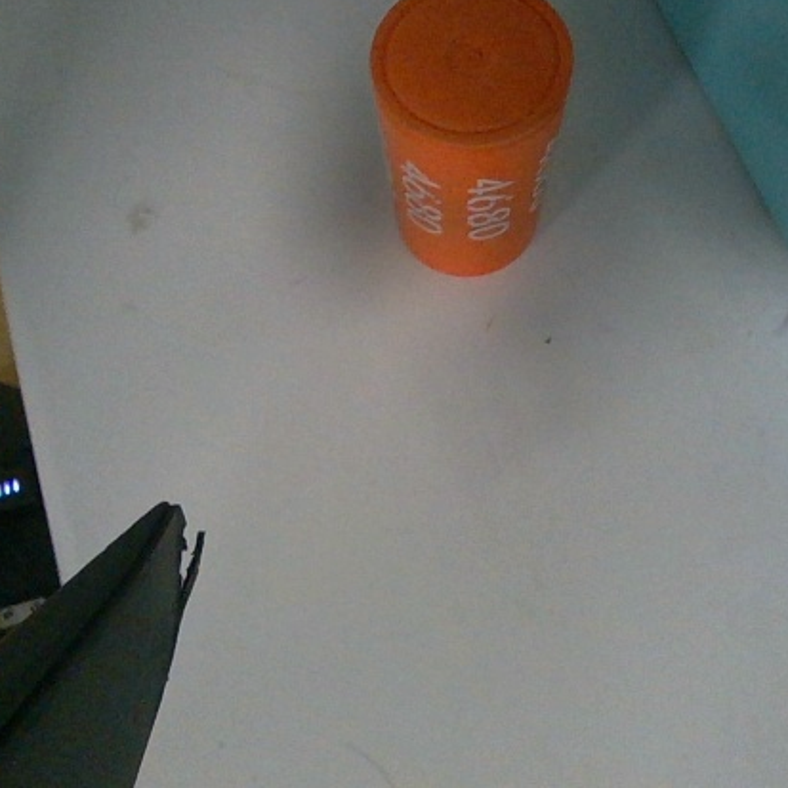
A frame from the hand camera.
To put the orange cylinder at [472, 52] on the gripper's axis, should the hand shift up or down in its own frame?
up
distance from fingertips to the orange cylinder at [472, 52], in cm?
10.9
